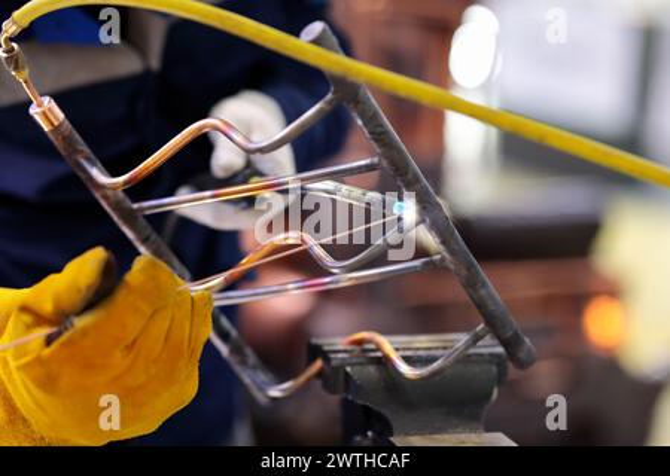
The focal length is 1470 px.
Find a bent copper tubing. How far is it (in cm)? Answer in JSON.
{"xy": [215, 128], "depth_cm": 115.4}
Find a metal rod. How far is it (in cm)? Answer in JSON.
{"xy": [426, 207], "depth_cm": 112.6}
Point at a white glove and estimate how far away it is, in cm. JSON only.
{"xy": [235, 159], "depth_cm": 130.8}
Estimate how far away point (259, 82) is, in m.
1.579
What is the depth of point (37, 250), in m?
1.452
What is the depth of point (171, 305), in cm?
103.7
